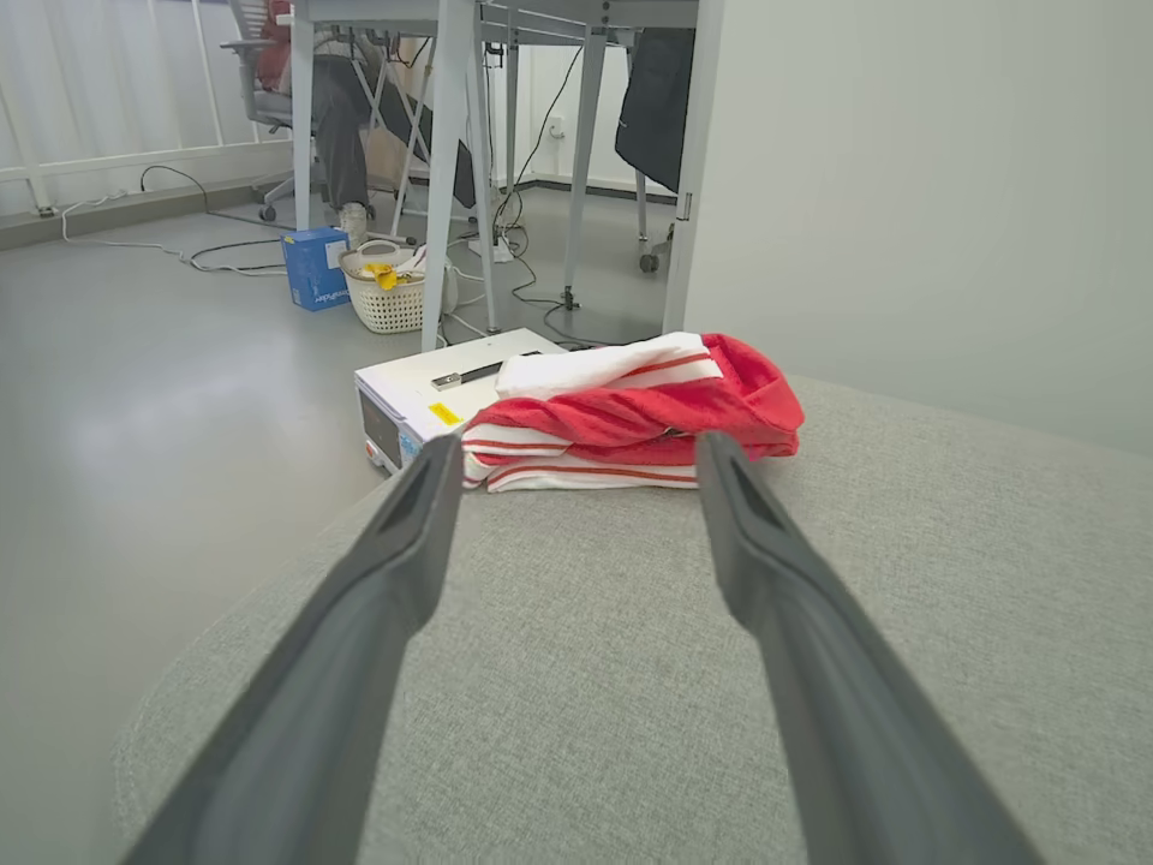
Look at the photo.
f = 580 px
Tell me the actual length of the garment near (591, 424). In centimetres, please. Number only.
17.4
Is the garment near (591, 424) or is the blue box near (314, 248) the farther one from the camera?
blue box
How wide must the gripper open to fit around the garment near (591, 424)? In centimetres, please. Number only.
7.9
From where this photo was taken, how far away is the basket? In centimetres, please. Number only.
130.4
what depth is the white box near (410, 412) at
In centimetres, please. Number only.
76.0
